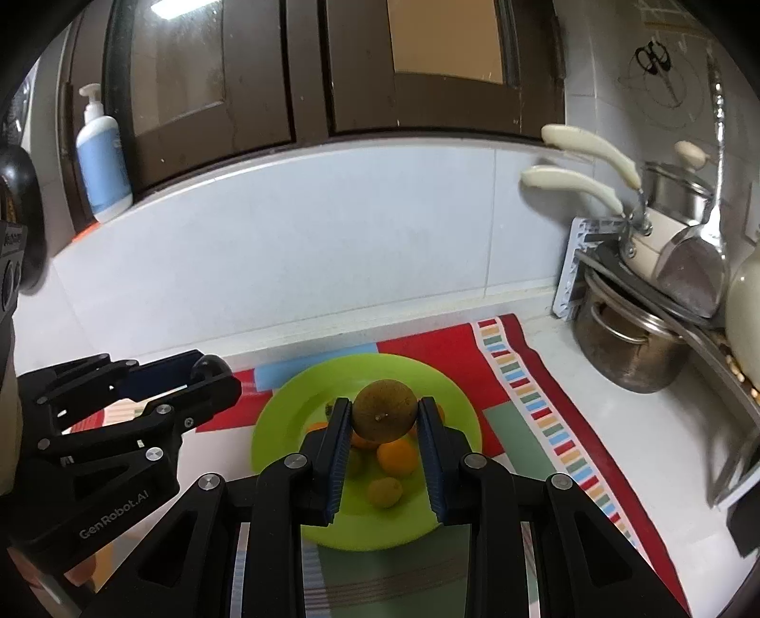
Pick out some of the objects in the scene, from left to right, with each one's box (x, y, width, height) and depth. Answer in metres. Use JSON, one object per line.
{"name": "green plate", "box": [252, 354, 230, 197], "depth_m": 0.271}
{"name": "orange fruit", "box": [351, 432, 28, 18], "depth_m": 0.240}
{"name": "orange fruit", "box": [377, 438, 42, 40], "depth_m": 0.225}
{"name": "striped placemat", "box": [471, 319, 176, 239], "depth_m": 0.234}

